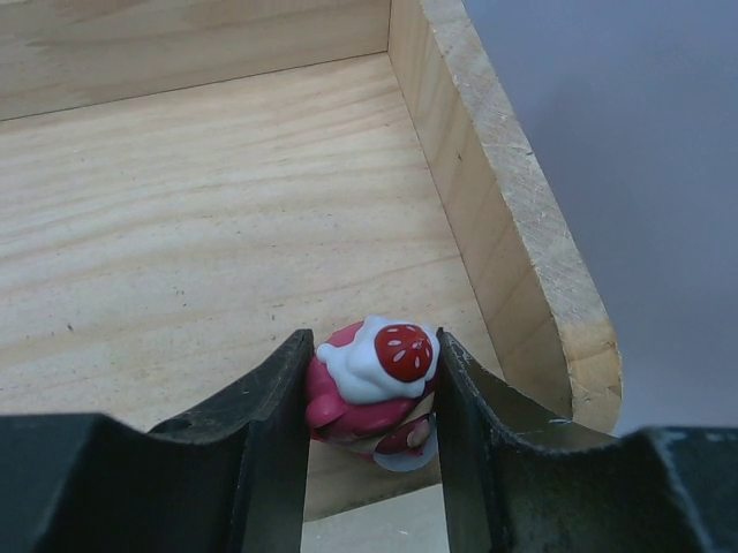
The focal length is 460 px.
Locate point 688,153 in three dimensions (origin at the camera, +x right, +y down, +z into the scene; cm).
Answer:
(19.3, -8.1, 27.9)

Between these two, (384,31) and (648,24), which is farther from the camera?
(648,24)

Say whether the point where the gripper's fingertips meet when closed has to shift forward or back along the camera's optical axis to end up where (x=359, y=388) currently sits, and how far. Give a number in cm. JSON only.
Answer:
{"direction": "back", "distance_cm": 3.8}

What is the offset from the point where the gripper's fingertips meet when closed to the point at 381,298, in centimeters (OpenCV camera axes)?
(0.2, -1.2, 2.2)

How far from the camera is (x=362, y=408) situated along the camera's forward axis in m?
0.114

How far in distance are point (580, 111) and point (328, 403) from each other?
32.2 cm

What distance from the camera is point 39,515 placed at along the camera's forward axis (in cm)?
3.2

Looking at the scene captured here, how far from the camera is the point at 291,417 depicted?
10.2 cm

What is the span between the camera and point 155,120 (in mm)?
197

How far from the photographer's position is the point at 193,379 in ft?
0.519

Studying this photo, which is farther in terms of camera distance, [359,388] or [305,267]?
[305,267]

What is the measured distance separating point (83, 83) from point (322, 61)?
0.101 meters

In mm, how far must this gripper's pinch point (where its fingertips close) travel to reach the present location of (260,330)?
45

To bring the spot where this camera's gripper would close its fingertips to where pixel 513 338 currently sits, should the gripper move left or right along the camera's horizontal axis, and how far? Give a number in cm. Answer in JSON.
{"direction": "right", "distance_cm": 4.5}

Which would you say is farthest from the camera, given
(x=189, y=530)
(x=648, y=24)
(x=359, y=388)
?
(x=648, y=24)

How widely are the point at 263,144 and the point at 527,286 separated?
12.9 cm

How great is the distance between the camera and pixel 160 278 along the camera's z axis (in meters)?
0.171

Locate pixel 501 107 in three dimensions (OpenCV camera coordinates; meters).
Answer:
(0.038, -0.055, 0.141)

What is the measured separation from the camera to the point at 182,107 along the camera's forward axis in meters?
0.200

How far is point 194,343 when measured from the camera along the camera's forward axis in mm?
163

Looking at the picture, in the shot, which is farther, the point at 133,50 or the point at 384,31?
the point at 384,31

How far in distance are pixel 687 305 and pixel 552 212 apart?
0.914ft

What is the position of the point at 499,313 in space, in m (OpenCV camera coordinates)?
(0.041, 0.010, 0.152)

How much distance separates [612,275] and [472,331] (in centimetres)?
28.4

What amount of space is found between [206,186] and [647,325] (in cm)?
36.7

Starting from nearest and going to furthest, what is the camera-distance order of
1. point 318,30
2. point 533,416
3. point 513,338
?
point 533,416, point 513,338, point 318,30

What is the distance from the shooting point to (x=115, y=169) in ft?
0.616
